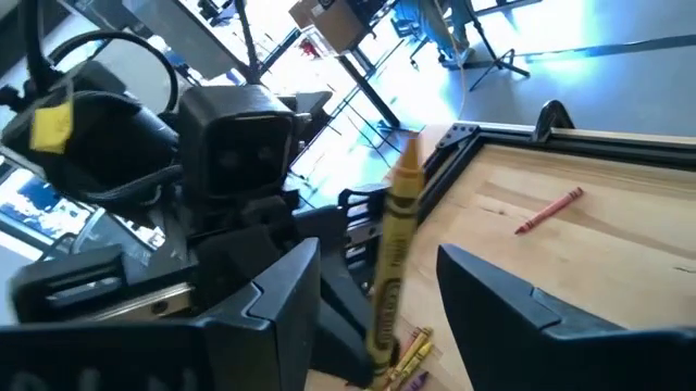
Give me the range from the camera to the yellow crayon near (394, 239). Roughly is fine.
101 mm
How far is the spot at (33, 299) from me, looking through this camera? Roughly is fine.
120 mm
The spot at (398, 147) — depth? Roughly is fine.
2605 mm
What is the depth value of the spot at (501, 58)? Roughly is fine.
2403 mm
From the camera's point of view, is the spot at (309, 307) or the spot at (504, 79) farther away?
the spot at (504, 79)
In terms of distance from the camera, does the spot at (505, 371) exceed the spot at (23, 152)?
no
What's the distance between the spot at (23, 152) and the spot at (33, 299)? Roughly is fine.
96 mm
